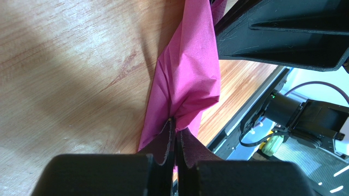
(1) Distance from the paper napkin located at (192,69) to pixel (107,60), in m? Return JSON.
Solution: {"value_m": 0.052}
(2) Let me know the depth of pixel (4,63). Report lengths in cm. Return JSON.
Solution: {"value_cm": 6.2}
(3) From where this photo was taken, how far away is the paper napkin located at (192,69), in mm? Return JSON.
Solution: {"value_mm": 115}
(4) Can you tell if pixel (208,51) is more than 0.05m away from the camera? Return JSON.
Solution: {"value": true}
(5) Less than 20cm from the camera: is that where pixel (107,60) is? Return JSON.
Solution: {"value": true}
